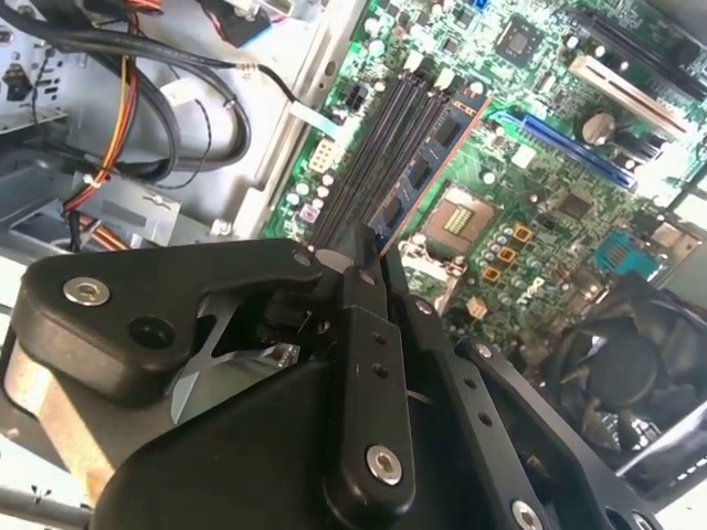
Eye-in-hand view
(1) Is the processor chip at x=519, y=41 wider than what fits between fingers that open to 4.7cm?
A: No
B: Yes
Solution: A
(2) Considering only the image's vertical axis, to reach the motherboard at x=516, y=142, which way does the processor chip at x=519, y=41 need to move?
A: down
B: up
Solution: A
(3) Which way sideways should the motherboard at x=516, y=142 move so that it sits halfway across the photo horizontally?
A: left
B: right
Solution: A
